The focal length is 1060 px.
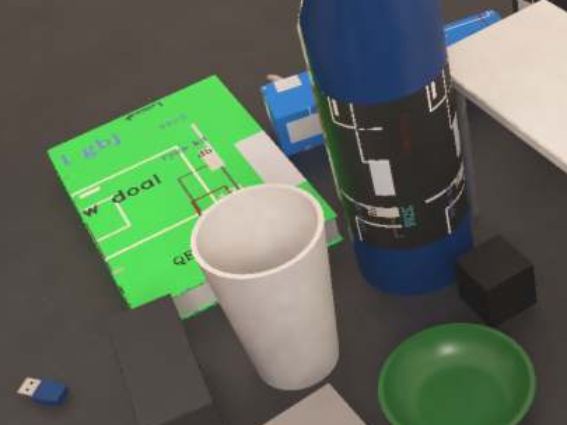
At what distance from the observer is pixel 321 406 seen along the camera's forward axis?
553mm

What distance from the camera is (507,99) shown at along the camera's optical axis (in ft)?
1.923

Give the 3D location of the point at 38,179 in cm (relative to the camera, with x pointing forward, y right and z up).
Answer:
(83.2, -19.2, 2.6)

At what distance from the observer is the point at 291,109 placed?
2.512 feet

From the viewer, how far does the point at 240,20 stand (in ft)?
3.104

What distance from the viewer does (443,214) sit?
2.035ft

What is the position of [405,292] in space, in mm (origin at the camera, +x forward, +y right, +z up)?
(656, 75, -50)

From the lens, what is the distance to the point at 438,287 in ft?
2.147

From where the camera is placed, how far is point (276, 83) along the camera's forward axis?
2.608 ft

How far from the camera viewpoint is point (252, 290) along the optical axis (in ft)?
1.812

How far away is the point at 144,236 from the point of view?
71.9cm
